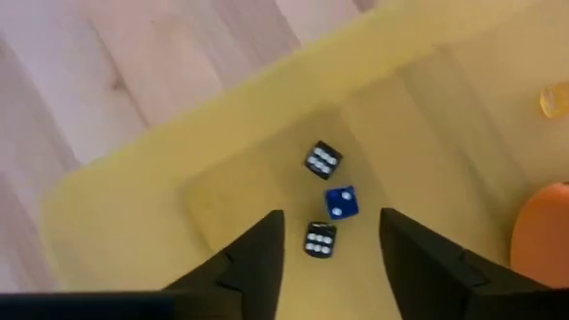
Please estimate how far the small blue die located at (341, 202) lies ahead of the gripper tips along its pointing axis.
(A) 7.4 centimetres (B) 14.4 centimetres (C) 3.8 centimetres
C
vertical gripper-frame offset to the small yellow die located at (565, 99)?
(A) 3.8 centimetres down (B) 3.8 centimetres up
B
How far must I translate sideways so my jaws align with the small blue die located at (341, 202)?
0.4 centimetres right.
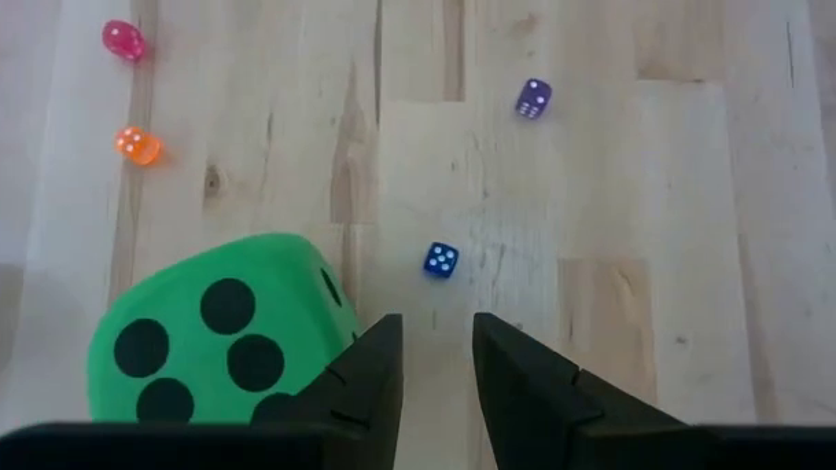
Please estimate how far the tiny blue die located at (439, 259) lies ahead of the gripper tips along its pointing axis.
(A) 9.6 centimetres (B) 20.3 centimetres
A
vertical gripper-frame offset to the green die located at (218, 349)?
1.7 centimetres down.
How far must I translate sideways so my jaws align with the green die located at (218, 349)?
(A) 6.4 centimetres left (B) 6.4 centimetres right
A
